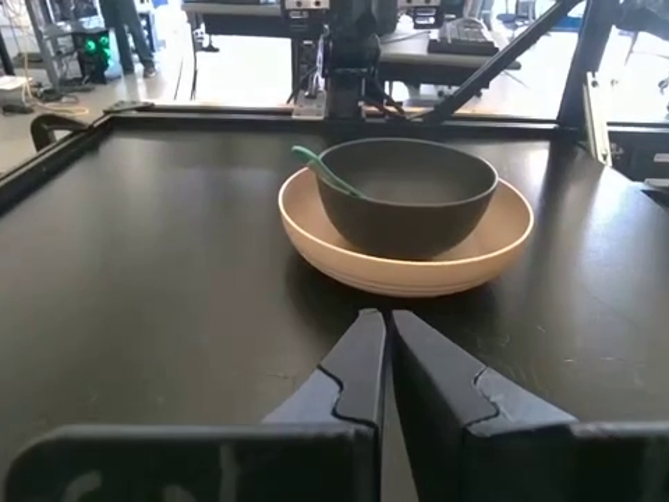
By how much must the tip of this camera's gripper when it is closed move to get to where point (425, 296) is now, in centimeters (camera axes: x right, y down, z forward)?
(5.5, 1.4, 22.5)

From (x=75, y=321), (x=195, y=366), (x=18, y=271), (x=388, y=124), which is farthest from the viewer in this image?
(x=388, y=124)

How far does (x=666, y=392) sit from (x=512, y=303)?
0.377 ft

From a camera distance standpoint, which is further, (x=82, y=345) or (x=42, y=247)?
(x=42, y=247)

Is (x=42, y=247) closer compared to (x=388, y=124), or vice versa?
(x=42, y=247)

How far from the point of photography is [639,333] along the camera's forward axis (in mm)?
323

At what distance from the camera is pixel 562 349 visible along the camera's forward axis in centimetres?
30.9

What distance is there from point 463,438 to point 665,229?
51.9cm

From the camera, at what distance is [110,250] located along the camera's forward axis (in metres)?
0.422

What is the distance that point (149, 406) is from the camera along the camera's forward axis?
27.1 centimetres

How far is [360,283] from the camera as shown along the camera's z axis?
0.333m

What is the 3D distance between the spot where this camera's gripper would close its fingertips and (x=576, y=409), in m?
0.220

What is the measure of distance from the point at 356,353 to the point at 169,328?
0.281 meters

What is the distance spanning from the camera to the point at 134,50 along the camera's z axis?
5.043 m

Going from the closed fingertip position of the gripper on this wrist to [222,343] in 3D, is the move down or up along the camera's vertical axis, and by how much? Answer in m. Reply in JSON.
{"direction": "down", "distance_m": 0.045}

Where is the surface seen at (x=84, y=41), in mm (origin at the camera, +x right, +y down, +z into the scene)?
(-2523, -2117, 4604)

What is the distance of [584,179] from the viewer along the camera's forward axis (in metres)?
0.571

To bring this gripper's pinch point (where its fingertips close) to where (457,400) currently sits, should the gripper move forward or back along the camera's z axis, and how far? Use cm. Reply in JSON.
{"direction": "back", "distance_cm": 4.6}

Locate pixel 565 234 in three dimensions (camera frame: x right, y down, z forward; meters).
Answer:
(0.232, -0.016, 0.446)

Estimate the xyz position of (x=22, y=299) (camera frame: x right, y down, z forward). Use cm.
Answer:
(-24.5, 3.8, 35.9)

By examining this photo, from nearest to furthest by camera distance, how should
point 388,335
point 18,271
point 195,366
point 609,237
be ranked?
1. point 388,335
2. point 195,366
3. point 18,271
4. point 609,237

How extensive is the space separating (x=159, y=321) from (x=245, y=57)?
3.419ft

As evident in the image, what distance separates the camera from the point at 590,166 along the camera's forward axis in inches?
24.00

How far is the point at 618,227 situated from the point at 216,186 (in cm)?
44.9

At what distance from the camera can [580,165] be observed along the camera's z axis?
60.9 cm

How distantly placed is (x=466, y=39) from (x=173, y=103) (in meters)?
0.662

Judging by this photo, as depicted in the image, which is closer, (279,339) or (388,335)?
(388,335)
